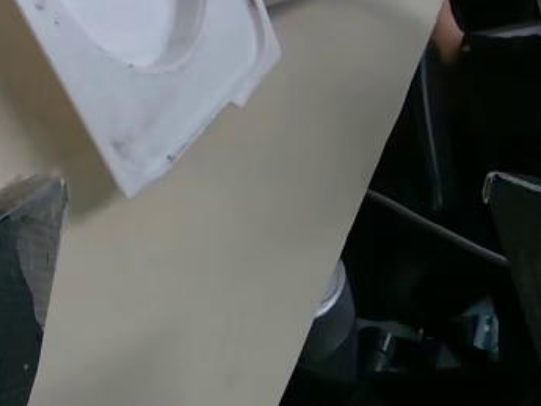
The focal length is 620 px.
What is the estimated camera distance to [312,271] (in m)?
0.213

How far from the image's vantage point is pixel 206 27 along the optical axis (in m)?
0.159

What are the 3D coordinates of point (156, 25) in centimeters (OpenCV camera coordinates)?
(-2.9, -4.6, 15.4)

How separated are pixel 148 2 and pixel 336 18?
0.412 feet

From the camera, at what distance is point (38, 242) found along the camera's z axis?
0.085m

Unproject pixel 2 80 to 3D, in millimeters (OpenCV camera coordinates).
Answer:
(-52, -24, 115)

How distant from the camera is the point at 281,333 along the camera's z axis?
0.623 feet

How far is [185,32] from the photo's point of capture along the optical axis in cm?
15.7

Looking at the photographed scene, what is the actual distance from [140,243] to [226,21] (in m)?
0.066

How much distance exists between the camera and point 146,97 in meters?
0.131

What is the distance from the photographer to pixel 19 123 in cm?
11.8

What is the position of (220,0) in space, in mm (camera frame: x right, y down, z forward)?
(-14, -56, 165)

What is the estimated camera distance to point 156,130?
0.132 m

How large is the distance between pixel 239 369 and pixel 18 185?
9.9 centimetres

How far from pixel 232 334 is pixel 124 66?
3.22 inches

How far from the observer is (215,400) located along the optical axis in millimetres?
162
